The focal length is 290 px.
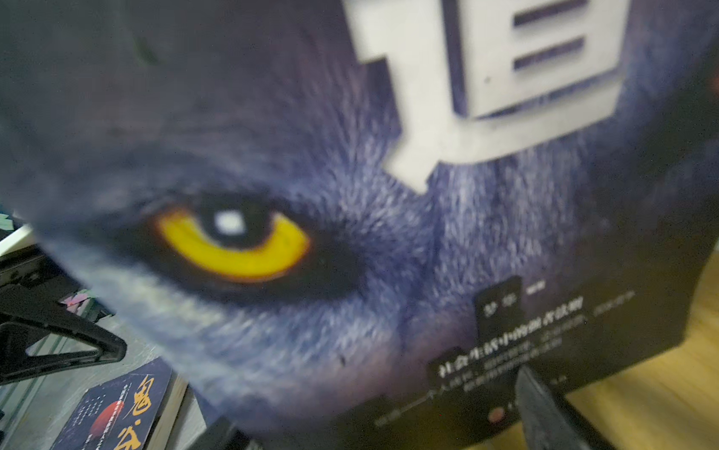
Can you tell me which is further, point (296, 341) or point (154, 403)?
point (154, 403)

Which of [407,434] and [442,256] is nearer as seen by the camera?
[442,256]

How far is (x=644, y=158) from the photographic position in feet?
0.187

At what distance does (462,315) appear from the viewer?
6.9 centimetres

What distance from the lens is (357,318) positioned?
0.209 feet

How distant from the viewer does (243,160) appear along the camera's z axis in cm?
4.7

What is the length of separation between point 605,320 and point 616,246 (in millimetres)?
28

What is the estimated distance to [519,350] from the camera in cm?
8.0

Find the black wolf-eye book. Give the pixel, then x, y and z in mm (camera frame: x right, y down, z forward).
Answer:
[367,190], at (2, -6, 52)

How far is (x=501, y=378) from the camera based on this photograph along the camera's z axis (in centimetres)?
8.5

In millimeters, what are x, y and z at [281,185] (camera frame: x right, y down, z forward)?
(-12, -6, 49)

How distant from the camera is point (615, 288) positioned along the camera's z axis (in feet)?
0.248

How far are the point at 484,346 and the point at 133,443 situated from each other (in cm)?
8.1

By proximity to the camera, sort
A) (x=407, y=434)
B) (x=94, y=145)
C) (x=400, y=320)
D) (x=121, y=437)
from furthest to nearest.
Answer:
(x=121, y=437), (x=407, y=434), (x=400, y=320), (x=94, y=145)

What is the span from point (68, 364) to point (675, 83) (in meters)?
0.355

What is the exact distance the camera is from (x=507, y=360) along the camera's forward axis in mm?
81

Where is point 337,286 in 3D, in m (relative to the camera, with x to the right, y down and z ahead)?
(-0.004, 0.011, 0.059)

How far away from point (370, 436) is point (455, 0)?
0.326ft
